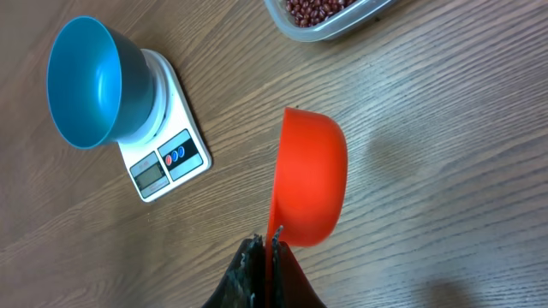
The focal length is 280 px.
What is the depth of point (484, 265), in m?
0.253
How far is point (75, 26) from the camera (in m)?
0.359
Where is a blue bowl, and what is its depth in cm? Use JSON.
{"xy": [99, 86], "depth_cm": 42.8}
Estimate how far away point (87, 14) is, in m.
0.510
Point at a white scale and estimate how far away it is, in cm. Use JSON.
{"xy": [166, 156], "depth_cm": 40.5}
